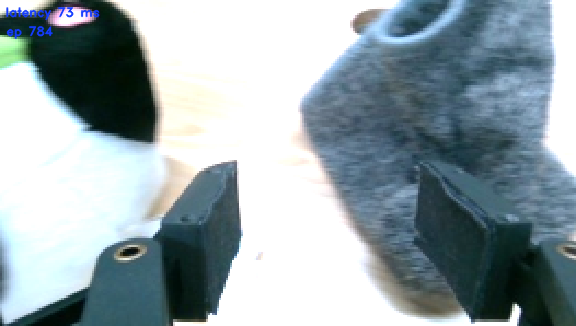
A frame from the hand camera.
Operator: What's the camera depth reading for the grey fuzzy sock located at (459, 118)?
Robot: 0.145 meters
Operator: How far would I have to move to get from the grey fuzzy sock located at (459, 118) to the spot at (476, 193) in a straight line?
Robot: 0.078 meters
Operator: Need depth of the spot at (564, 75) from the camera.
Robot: 0.236 meters
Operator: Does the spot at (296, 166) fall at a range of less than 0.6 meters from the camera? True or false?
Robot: true
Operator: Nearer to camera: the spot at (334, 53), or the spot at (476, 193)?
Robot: the spot at (476, 193)
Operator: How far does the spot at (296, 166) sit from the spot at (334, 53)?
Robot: 0.118 meters
